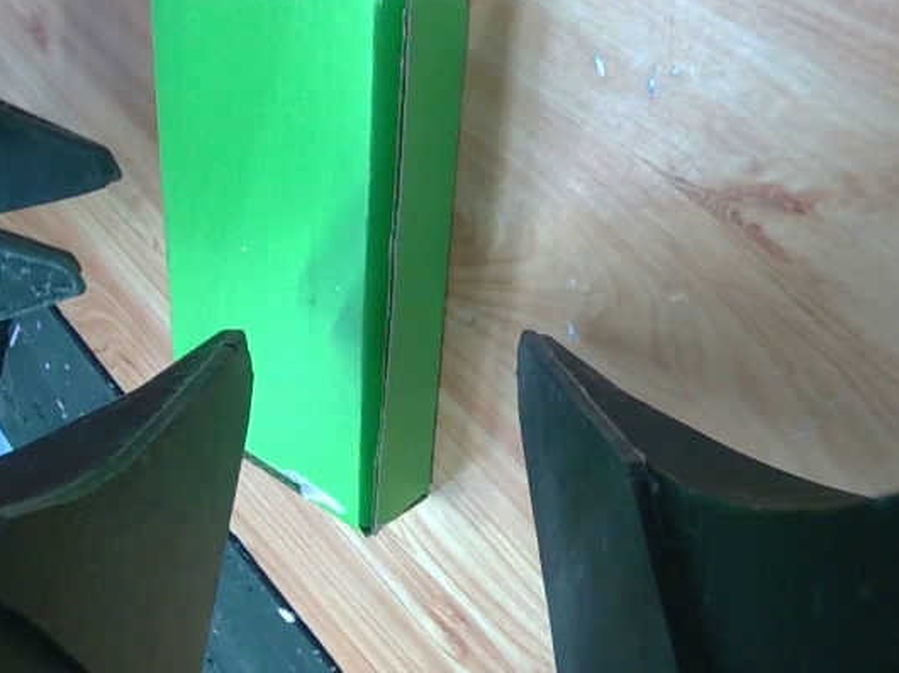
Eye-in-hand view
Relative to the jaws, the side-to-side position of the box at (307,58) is 0.4 in to the left.
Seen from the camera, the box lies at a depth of 5.8 in.
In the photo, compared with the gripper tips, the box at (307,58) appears higher.
